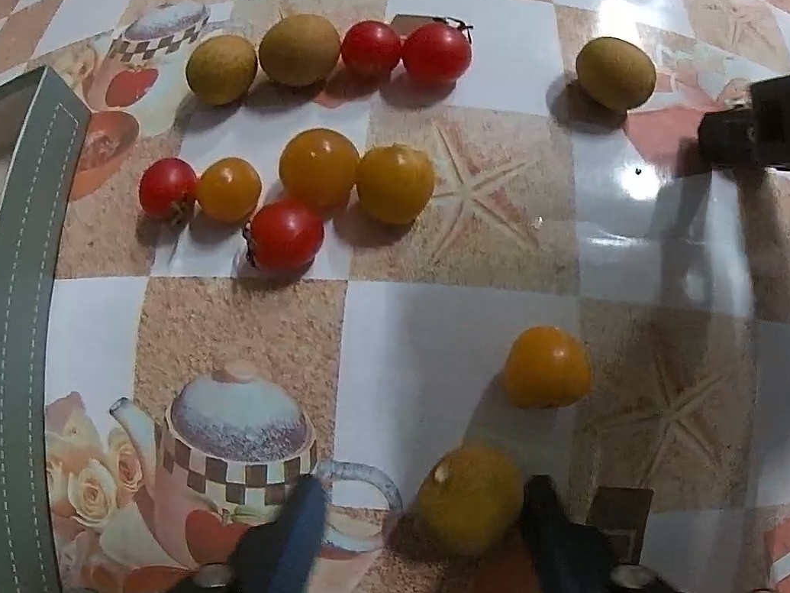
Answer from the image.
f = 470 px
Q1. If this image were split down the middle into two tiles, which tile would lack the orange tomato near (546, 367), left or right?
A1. Left

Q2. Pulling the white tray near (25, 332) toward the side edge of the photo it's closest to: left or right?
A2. Left

